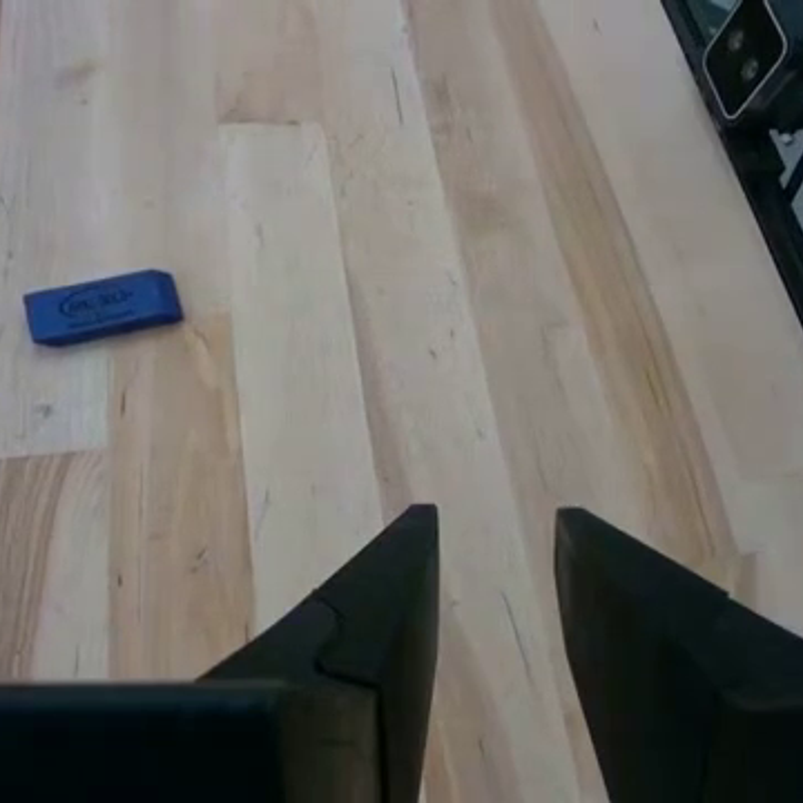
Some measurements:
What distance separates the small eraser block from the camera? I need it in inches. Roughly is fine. That's 10 inches.
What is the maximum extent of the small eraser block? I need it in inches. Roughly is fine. close to 2 inches
